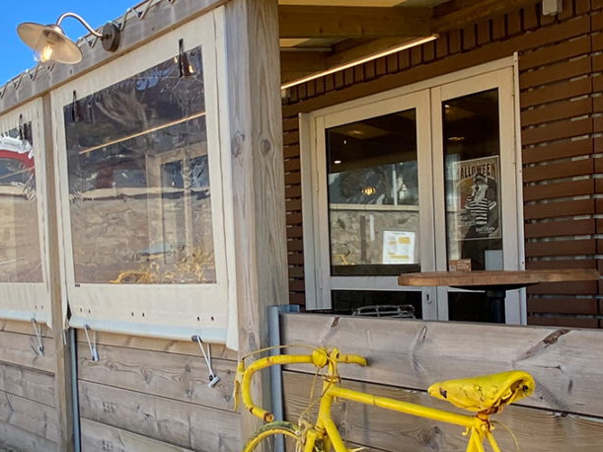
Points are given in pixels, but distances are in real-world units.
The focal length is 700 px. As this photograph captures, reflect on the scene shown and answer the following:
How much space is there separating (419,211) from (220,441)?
2.20 meters

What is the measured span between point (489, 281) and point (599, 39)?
1711mm

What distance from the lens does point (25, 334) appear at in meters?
4.37

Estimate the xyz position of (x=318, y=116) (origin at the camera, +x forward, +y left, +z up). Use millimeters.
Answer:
(5216, -122, 812)

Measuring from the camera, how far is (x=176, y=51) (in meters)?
2.90

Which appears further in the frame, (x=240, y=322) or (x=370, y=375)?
(x=240, y=322)

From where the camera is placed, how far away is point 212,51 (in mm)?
2690

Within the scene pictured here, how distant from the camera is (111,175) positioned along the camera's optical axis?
11.4 ft

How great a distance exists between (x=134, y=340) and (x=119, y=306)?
0.18 m

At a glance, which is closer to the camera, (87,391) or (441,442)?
(441,442)

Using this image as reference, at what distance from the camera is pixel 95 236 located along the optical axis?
11.7 feet

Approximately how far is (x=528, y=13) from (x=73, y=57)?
239 cm

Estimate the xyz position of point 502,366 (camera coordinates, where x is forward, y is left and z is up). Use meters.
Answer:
(1.81, -0.52, -0.36)

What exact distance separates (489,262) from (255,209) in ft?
6.49

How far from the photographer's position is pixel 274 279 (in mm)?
2580

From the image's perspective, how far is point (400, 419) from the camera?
2.10 m

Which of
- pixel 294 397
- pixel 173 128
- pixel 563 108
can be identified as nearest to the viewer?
pixel 294 397

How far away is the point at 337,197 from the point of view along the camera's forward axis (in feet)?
16.7

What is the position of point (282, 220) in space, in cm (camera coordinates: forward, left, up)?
(260, 7, 2)

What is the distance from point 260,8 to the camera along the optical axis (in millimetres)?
2554

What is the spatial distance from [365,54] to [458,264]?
2.01 meters

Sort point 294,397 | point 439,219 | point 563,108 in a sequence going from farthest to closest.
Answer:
point 439,219 > point 563,108 > point 294,397

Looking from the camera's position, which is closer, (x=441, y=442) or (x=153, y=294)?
(x=441, y=442)
